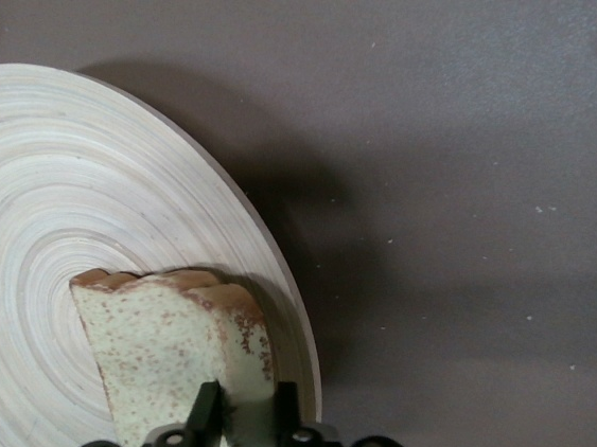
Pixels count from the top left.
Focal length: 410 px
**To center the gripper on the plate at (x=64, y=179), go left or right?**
Left

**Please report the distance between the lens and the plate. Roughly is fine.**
~21 cm

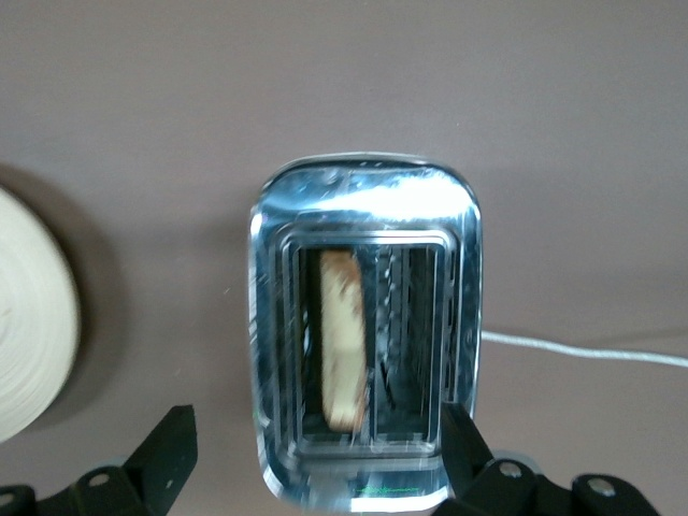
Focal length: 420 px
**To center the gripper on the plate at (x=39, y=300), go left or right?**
Left

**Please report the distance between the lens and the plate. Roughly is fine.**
~42 cm

